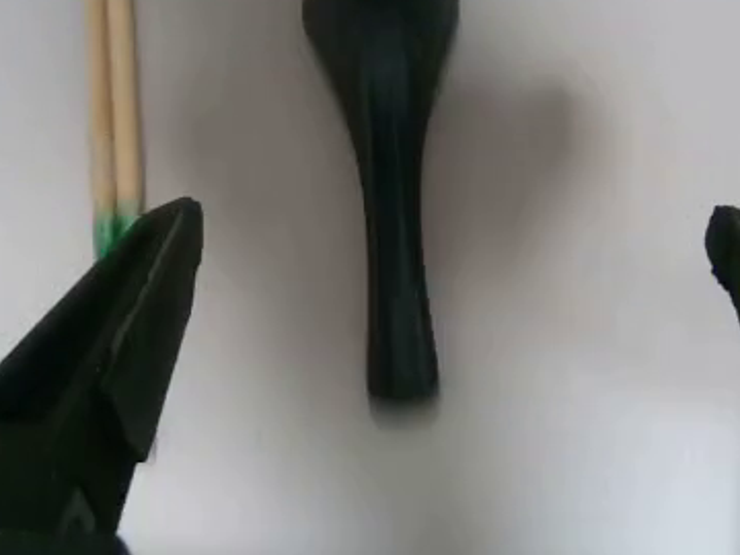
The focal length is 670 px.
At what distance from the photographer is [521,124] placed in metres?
0.20

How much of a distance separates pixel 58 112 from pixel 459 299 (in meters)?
0.13

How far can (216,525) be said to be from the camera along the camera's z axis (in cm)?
21.5

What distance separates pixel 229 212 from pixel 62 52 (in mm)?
67

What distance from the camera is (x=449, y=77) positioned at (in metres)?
0.20

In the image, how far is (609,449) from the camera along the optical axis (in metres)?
0.21

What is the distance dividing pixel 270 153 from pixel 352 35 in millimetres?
43

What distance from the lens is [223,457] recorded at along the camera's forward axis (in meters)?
0.21

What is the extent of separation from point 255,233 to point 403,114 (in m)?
0.06

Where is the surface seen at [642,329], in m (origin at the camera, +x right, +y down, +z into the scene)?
(0.087, 0.017, 0.212)

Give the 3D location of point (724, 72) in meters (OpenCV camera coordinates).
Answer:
(0.112, -0.065, 0.203)

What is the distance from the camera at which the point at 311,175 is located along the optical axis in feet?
0.68

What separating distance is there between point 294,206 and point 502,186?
0.212ft

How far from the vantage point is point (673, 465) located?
0.21 m

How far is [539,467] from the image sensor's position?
0.697 ft

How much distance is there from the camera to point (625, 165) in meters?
0.21

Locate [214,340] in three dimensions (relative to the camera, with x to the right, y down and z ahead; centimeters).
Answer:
(-4.8, 1.9, 21.4)

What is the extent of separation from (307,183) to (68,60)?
78 millimetres
